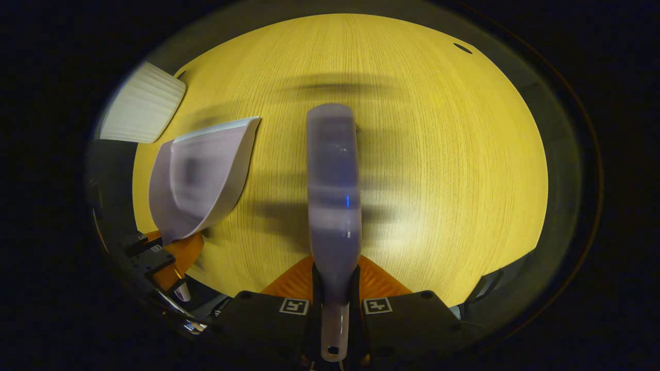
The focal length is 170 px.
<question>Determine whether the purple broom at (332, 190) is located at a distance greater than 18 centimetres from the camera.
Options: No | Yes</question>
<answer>No</answer>
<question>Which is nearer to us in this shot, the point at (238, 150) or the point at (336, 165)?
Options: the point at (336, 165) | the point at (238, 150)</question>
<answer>the point at (336, 165)</answer>
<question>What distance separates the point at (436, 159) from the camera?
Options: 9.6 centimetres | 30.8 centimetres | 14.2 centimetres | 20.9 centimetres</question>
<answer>14.2 centimetres</answer>
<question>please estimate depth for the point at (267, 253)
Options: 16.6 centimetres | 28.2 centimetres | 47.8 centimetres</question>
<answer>16.6 centimetres</answer>
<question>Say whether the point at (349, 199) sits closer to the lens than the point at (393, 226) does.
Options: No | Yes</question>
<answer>Yes</answer>
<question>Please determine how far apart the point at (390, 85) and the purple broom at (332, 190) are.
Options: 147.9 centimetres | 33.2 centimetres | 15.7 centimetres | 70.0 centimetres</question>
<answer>15.7 centimetres</answer>
